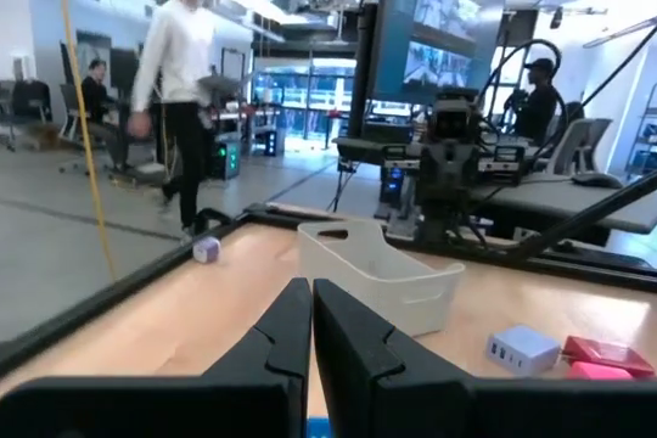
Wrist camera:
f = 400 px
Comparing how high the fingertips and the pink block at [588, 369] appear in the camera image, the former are higher.
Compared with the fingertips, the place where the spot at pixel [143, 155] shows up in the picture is higher.
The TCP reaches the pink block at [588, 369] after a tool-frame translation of 28 cm right, 20 cm down and 20 cm forward.
